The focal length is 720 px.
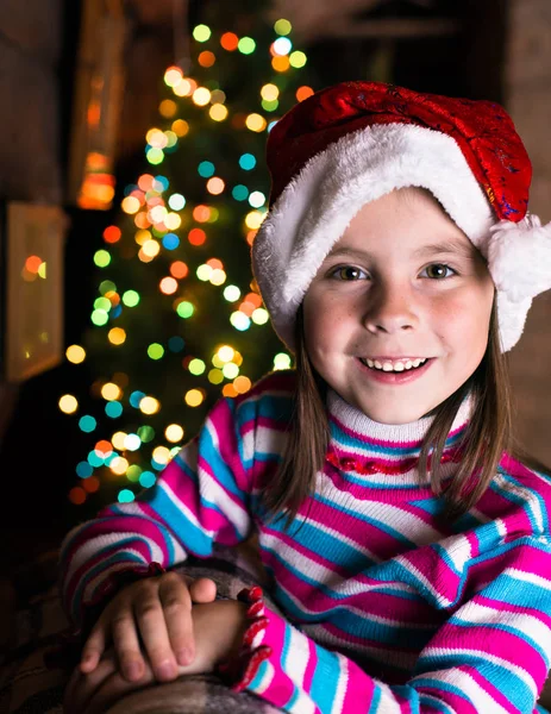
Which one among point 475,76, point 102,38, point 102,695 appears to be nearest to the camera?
point 102,695

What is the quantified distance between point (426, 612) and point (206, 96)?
196cm

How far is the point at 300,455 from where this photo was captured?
1064 millimetres

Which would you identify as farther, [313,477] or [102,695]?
[313,477]

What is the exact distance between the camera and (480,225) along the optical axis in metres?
0.93

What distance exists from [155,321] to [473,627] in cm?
176

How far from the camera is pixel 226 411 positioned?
3.90 ft

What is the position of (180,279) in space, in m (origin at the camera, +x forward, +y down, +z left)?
(2.39, -0.26, 0.32)

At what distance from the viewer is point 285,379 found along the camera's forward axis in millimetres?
1229

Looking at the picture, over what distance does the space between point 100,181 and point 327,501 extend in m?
2.49

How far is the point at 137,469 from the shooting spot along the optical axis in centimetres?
248

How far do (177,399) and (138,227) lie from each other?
1.93ft

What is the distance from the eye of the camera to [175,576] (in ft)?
2.66

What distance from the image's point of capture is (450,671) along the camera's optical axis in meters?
0.78

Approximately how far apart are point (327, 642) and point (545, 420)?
1889 mm

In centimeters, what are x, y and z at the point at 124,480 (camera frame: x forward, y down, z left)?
(253, 43, 53)

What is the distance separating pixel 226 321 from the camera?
2359 millimetres

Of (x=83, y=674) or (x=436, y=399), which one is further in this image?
(x=436, y=399)

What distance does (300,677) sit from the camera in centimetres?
71

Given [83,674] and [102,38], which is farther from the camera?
[102,38]

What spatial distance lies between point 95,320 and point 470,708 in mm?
1943

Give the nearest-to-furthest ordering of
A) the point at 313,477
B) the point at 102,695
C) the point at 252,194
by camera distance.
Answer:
the point at 102,695 < the point at 313,477 < the point at 252,194

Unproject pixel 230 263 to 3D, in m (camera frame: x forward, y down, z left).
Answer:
(2.37, -0.31, 0.15)
